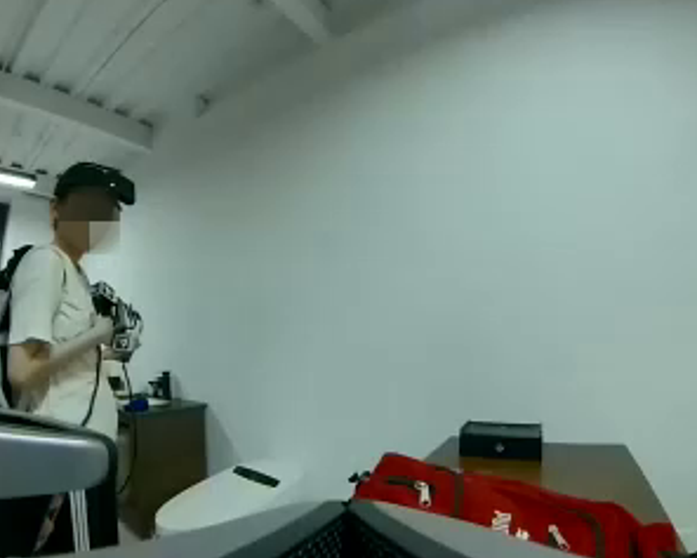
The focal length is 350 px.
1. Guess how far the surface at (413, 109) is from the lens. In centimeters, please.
146.9
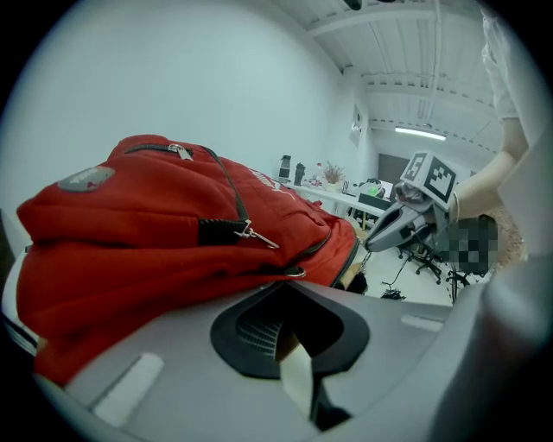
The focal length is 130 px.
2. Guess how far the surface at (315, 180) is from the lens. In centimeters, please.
100.9
